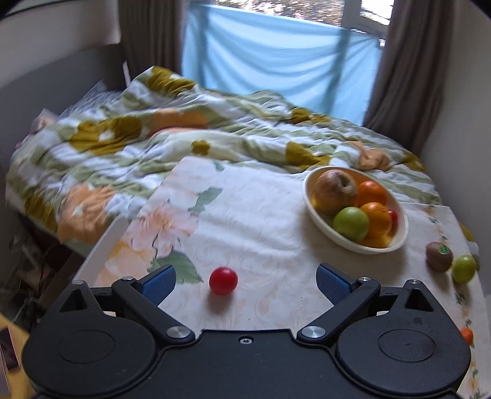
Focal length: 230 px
If this photo were printed on thin paper and held up to a light, would the kiwi look to the left or right of the green apple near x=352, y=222 when seen from the front?
Answer: right
Turn the picture a full 360 degrees. Is the green apple now to the left or right of the kiwi?
Answer: left
